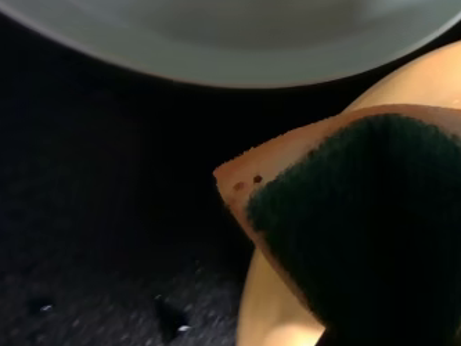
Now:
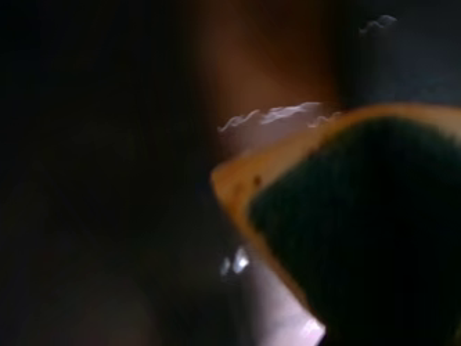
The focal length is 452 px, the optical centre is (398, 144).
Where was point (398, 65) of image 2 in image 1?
out of view
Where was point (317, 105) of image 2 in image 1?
out of view
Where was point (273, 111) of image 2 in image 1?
out of view
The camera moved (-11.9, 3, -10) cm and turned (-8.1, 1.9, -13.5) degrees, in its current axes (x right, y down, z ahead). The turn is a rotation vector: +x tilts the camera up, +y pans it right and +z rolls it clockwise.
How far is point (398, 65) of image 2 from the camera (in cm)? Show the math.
Match in image 1: out of view, so can't triangulate
Depth by eye ≈ 21.8 cm
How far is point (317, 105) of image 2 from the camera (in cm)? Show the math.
Match in image 1: out of view, so can't triangulate
Depth by eye ≈ 21.4 cm
